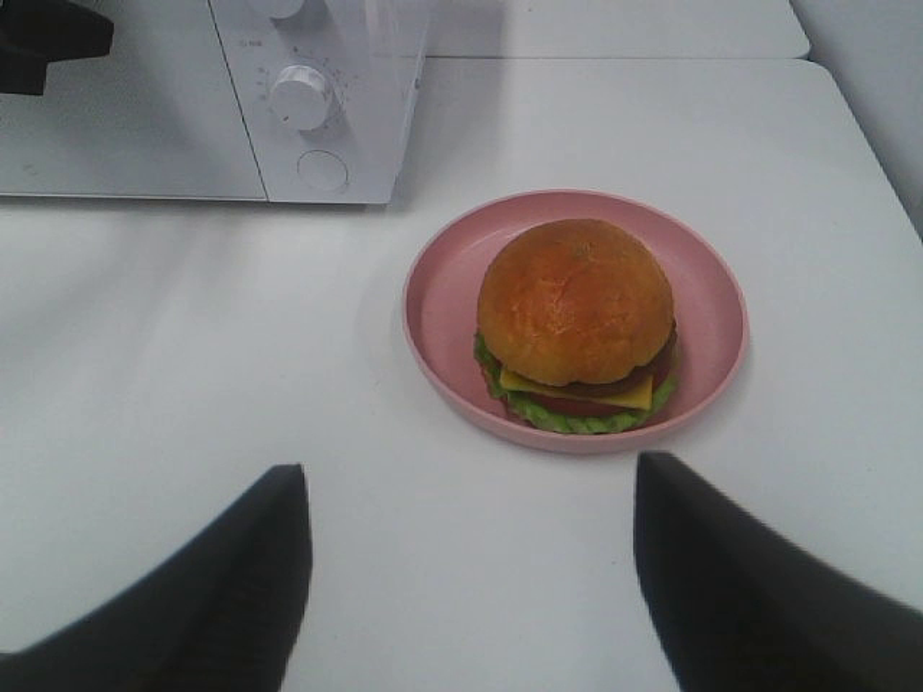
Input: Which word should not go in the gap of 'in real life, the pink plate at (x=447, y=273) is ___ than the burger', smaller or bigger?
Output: smaller
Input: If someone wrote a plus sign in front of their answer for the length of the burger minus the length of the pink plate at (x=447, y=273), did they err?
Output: yes
